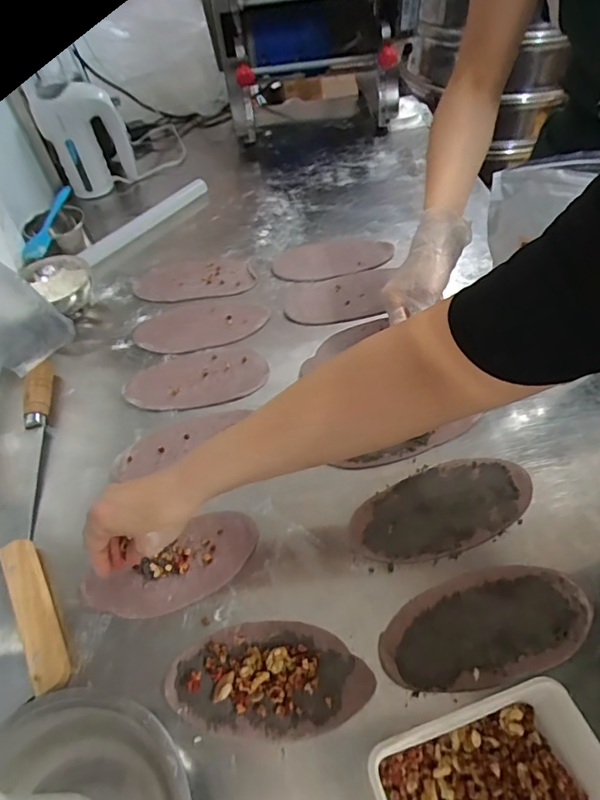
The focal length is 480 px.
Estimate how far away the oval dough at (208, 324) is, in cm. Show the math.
Opposite edges: (132, 340), (268, 312)
Real size ≈ 19.7 cm
Size in pixels = √((268 - 132)² + (340 - 312)²) = 139 px
Distance from the camera = focal length · real size / size in pixels = 480 · 19.7 / 139 = 68.0 cm
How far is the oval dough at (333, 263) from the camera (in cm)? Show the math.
Opposite edges: (271, 270), (394, 248)
Real size ≈ 19.9 cm
Size in pixels = √((394 - 271)² + (270 - 248)²) = 125 px
Distance from the camera = focal length · real size / size in pixels = 480 · 19.9 / 125 = 76.4 cm
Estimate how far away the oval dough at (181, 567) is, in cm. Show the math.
Opposite edges: (89, 607), (253, 520)
Real size ≈ 18.0 cm
Size in pixels = √((253 - 89)² + (607 - 520)²) = 186 px
Distance from the camera = focal length · real size / size in pixels = 480 · 18.0 / 186 = 46.5 cm
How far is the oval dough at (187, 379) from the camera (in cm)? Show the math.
Opposite edges: (123, 395), (268, 367)
Real size ≈ 19.1 cm
Size in pixels = √((268 - 123)² + (395 - 367)²) = 148 px
Distance from the camera = focal length · real size / size in pixels = 480 · 19.1 / 148 = 61.9 cm
